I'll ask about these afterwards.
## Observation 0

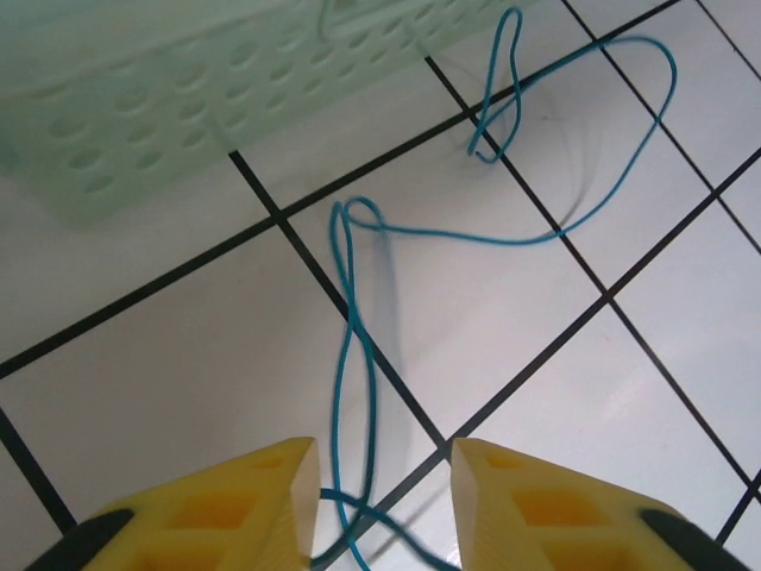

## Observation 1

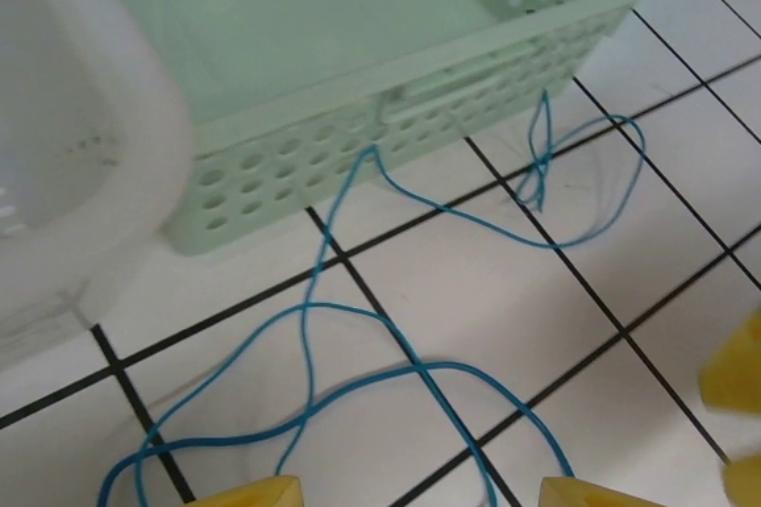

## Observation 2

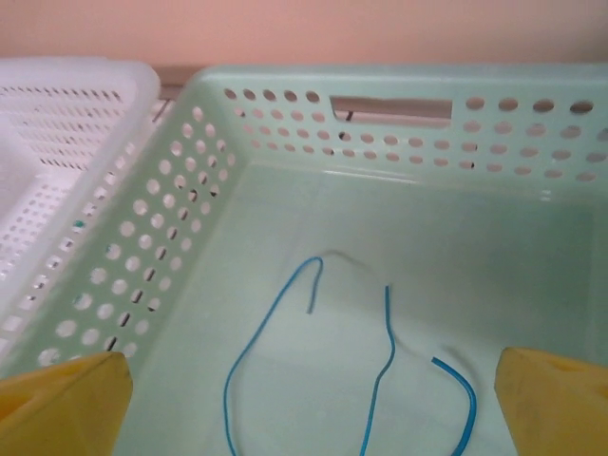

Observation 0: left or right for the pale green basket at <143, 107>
Left

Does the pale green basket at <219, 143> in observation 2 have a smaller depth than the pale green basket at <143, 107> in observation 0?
No

